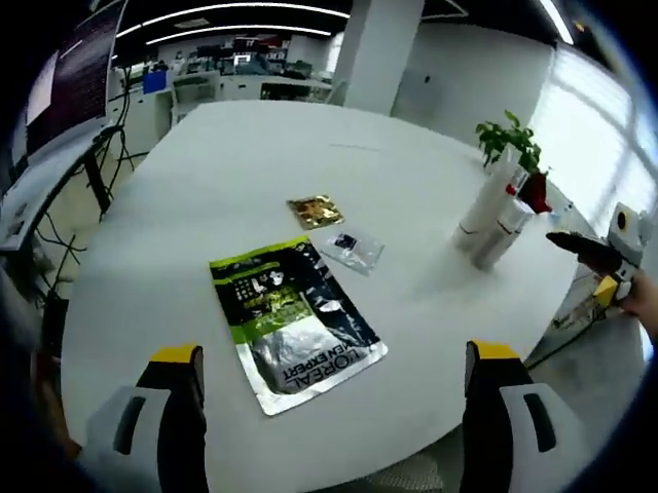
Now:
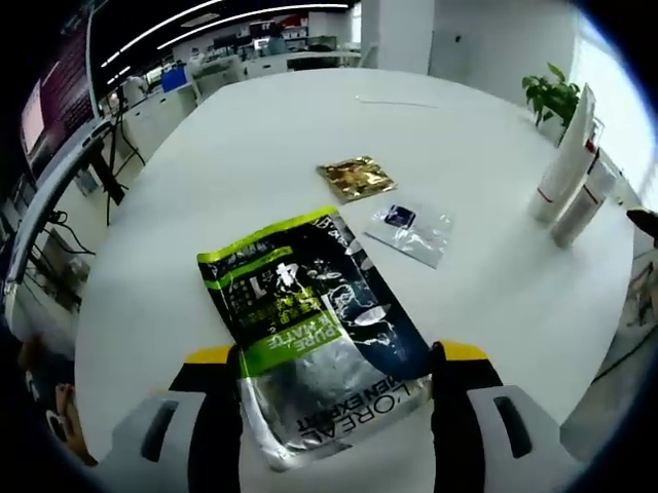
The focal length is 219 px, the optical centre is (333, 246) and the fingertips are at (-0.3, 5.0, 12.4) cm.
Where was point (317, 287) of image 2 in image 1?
[296, 287]
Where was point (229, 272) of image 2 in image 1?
[235, 274]
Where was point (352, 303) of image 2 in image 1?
[319, 298]
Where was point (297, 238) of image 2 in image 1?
[282, 257]
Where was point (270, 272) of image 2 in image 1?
[265, 276]
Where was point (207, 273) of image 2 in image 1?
[217, 274]
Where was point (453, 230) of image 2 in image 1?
[382, 252]
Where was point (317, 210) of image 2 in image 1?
[294, 238]
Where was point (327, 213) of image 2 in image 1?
[302, 240]
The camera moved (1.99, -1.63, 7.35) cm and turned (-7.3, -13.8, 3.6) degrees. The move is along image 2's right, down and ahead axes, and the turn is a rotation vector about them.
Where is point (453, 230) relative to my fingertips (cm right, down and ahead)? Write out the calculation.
In image 1: (382, 252)
Lens distortion: too large to triangulate
Estimated depth ≈ 17.1 cm
Right of the camera ≈ 10.6 cm
Down from the camera ≈ -1.4 cm
From the fingertips = (right, down, depth) - fingertips = (10.6, -1.4, 17.1) - (-0.3, 5.0, 12.4) = (10.9, -6.4, 4.7) cm
Would closing now pinch that exact spot? no
